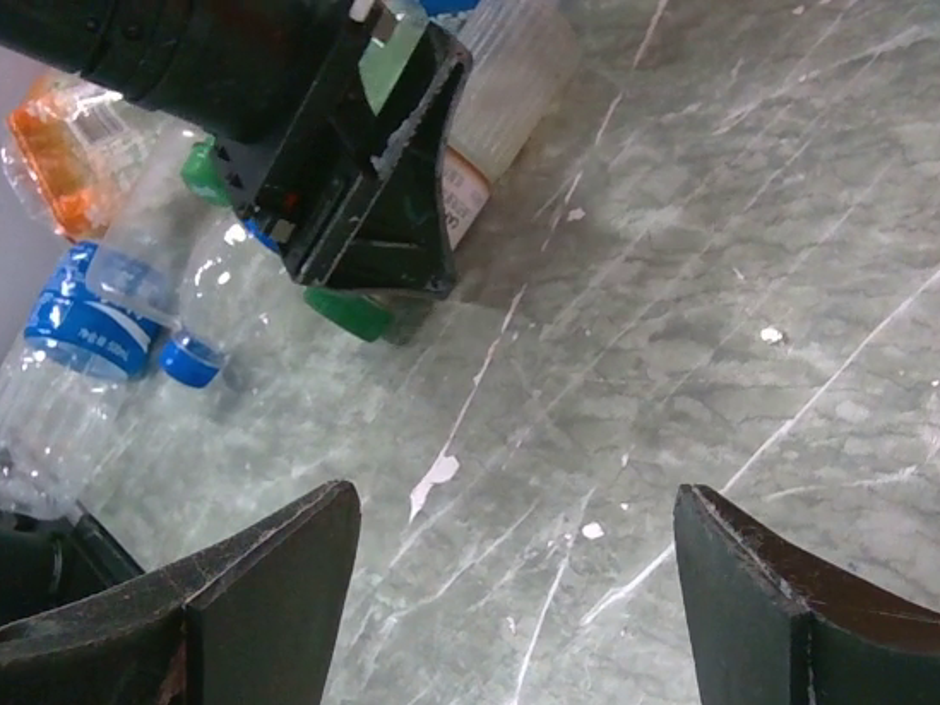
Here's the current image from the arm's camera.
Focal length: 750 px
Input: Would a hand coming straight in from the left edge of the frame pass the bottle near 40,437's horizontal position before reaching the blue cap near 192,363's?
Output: yes
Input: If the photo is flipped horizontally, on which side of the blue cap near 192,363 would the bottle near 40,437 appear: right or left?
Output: right
